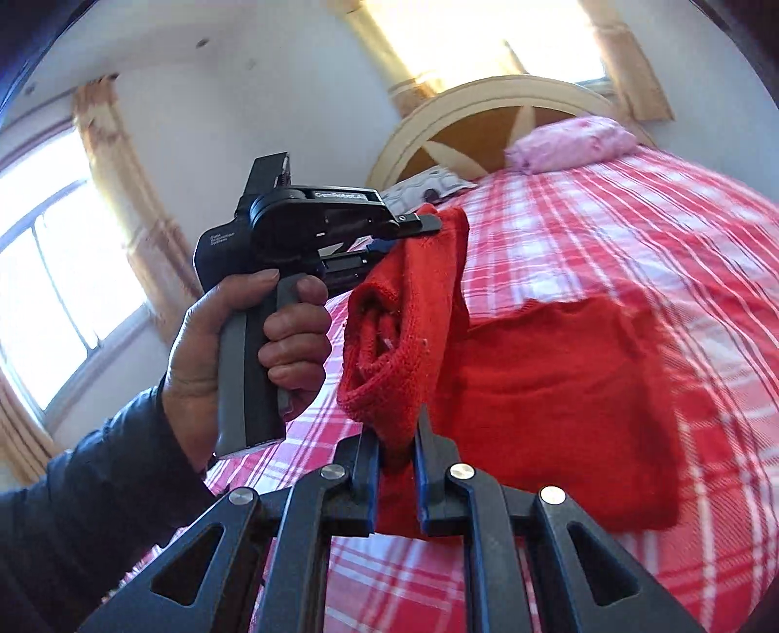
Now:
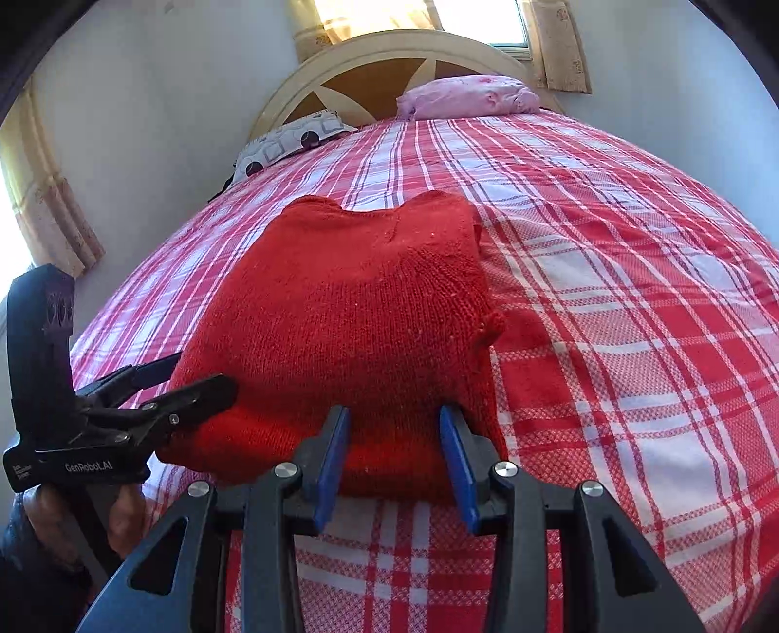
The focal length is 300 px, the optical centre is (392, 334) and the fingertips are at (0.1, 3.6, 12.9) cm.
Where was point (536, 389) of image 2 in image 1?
[715, 450]
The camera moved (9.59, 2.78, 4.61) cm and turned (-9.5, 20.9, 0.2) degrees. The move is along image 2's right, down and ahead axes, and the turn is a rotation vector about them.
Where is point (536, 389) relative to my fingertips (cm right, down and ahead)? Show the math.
Match in image 1: (715, 450)
Lens distortion: too large to triangulate
Estimated depth ≈ 12.6 cm
Right of the camera ≈ 6.7 cm
Down from the camera ≈ 2.6 cm
From the fingertips = (right, down, depth) - fingertips = (6.7, 2.6, 12.6) - (0.1, 3.6, 12.9) = (6.6, -1.0, -0.3) cm
Between the fingers? no
